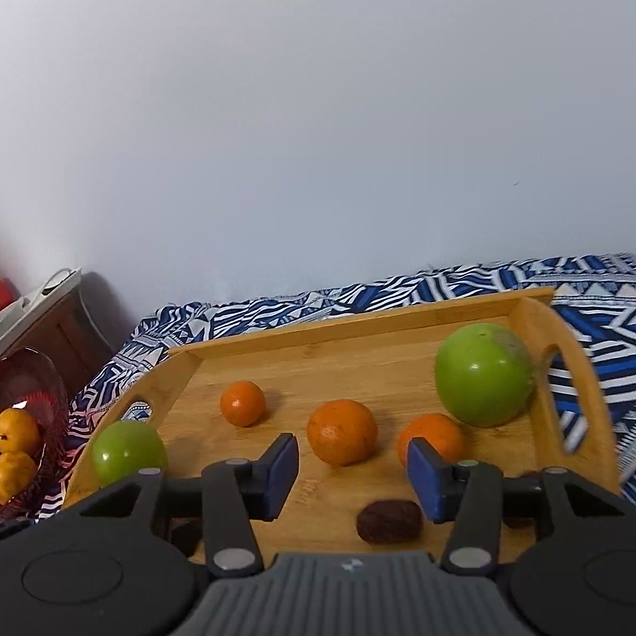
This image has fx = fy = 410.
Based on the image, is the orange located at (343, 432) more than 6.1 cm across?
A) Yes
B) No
B
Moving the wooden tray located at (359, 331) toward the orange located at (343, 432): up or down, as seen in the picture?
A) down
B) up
A
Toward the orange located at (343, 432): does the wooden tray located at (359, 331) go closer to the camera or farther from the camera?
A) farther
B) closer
B
